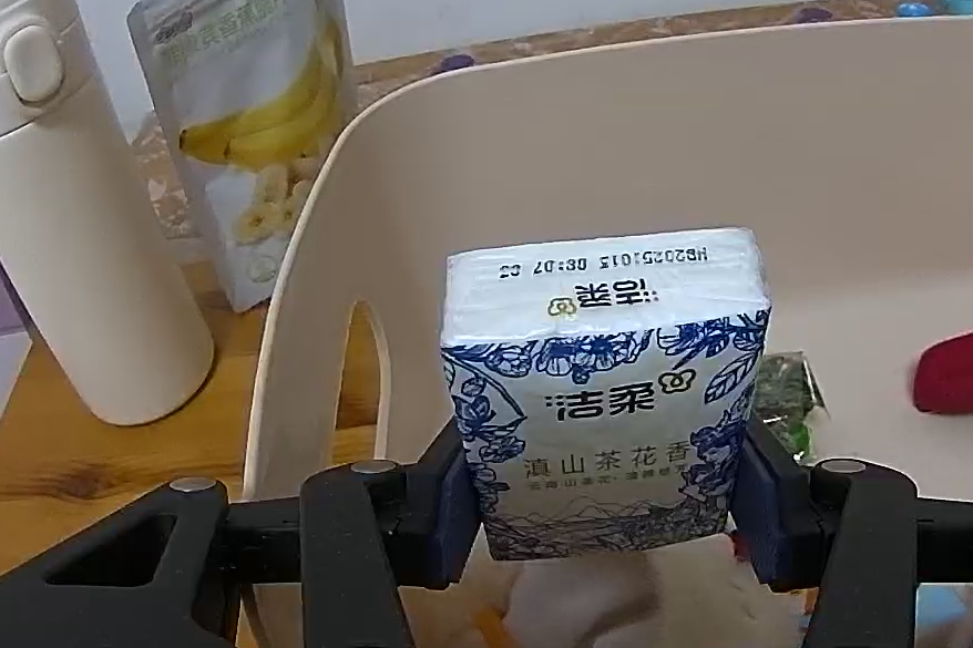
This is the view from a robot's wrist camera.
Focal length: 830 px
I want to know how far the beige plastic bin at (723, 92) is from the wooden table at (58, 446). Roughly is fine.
I'd say 12 in.

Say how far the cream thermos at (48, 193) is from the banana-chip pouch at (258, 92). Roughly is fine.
~4 in

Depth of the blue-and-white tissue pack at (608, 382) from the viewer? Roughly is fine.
Its depth is about 4 in.

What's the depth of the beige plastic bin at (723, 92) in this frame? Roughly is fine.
Close to 10 in.

